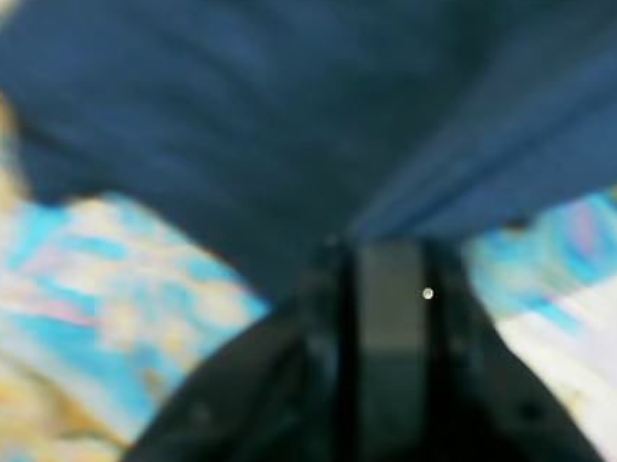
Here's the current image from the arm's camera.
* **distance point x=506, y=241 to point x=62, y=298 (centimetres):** 13.3
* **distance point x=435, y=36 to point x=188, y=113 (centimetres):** 7.4
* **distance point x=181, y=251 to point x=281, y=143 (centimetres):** 4.3
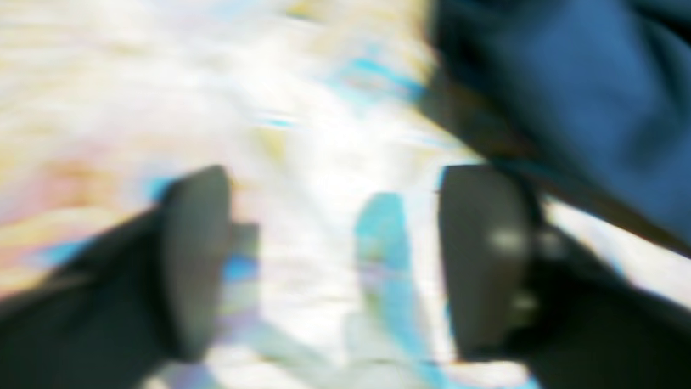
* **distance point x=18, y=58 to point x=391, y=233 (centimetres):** 12.5
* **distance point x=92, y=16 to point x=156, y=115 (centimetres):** 3.5
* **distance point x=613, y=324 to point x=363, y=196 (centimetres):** 9.4
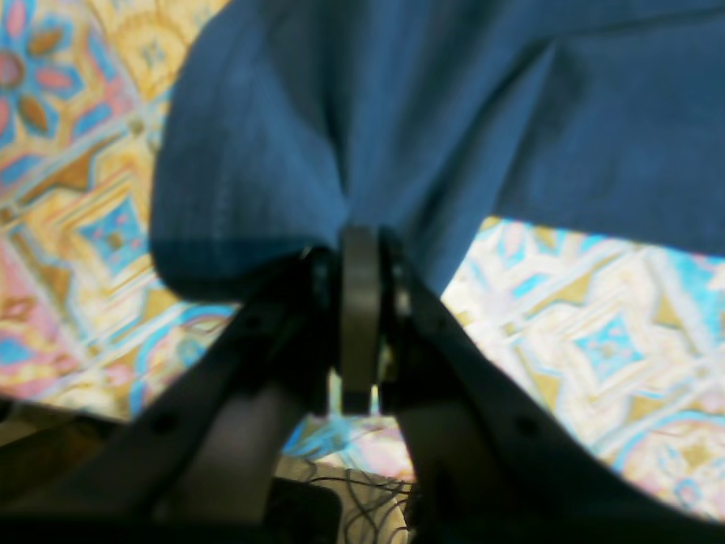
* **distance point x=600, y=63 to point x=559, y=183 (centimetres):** 5.9
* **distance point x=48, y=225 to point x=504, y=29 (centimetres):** 23.1
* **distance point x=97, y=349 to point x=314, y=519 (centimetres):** 94.3
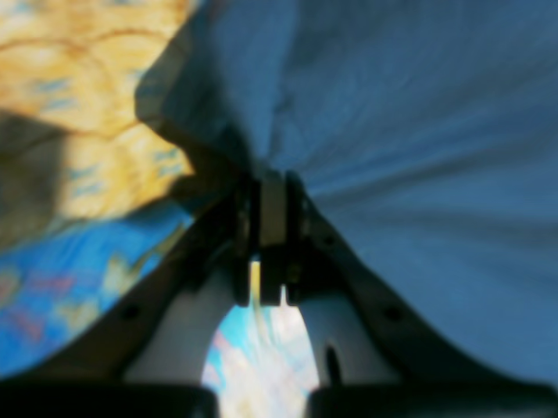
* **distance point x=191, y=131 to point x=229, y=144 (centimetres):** 1.5
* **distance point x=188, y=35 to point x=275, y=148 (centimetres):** 5.3
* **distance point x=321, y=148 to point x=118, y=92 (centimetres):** 8.2
